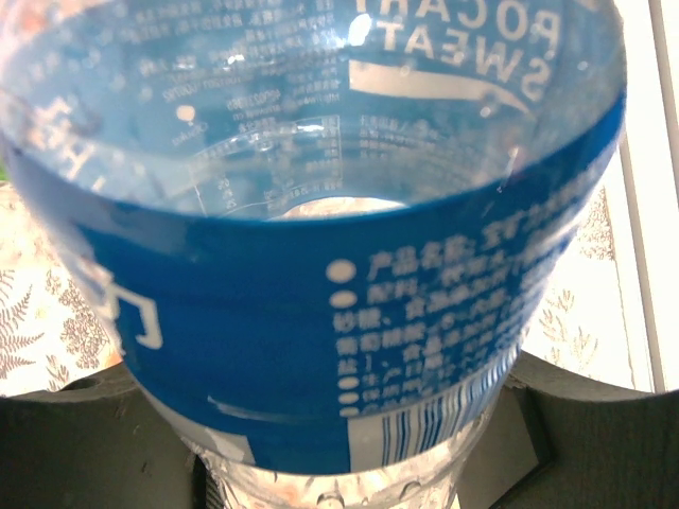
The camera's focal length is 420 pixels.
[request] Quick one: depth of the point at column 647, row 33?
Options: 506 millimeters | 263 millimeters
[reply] 263 millimeters
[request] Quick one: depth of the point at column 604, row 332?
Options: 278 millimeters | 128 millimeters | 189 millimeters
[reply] 278 millimeters
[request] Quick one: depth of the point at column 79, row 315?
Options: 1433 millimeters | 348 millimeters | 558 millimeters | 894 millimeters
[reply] 348 millimeters
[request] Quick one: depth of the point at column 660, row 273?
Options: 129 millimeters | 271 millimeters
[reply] 271 millimeters
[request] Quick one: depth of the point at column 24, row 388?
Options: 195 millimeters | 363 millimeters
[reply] 363 millimeters
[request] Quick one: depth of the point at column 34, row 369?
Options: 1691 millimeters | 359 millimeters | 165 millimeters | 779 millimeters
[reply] 359 millimeters
